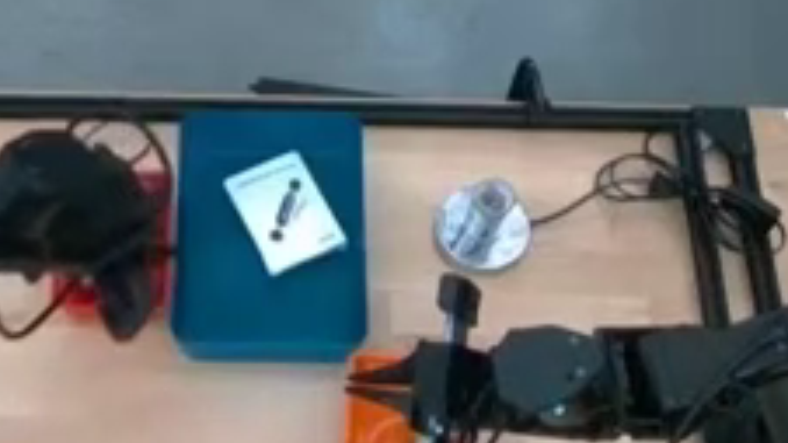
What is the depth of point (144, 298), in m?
0.870
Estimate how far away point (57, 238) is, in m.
0.865
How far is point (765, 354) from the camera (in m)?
0.754
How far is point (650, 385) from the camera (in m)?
0.797
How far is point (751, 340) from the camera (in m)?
0.763
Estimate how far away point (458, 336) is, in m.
0.893
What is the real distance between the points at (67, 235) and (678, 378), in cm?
46.5
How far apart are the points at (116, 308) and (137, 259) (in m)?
0.048
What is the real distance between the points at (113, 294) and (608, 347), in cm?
38.1
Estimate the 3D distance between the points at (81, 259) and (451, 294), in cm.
29.6
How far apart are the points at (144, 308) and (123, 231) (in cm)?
12.0
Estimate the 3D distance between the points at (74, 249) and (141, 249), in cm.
5.8
